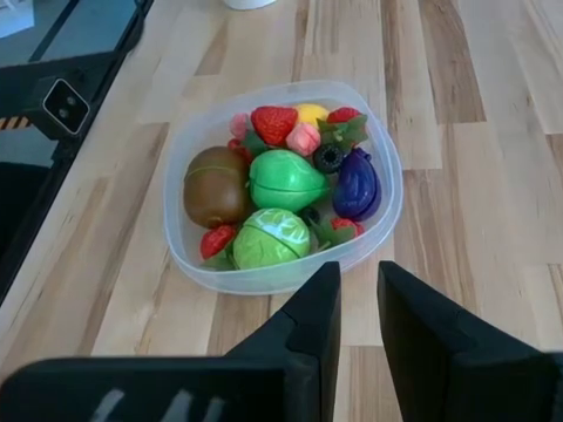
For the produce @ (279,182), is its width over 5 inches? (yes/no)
No.

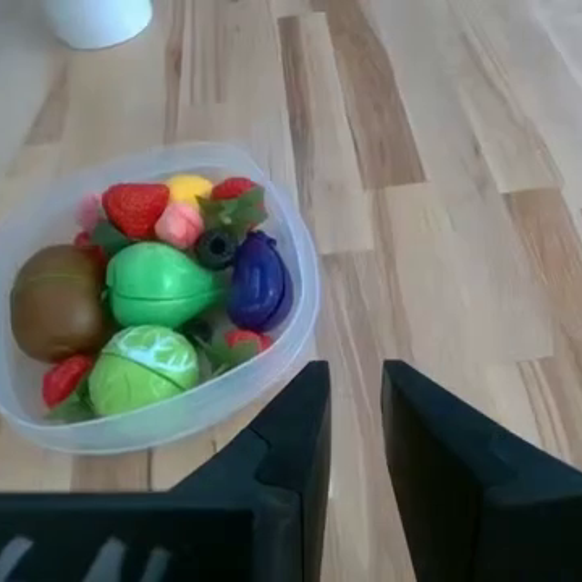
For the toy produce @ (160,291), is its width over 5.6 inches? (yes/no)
No.

